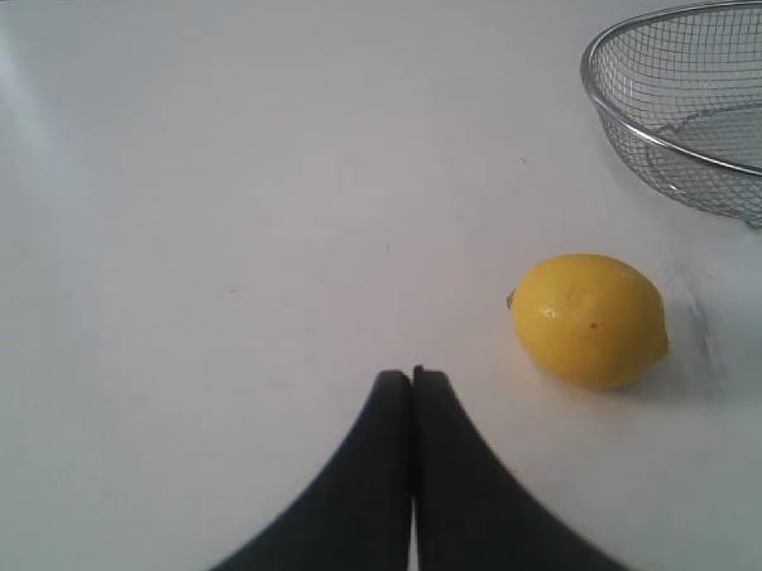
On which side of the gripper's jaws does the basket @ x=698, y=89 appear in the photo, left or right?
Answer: right
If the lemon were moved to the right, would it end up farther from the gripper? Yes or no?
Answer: yes
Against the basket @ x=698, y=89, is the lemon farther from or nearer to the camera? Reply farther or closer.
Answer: closer
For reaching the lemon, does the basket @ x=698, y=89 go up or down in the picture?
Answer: down
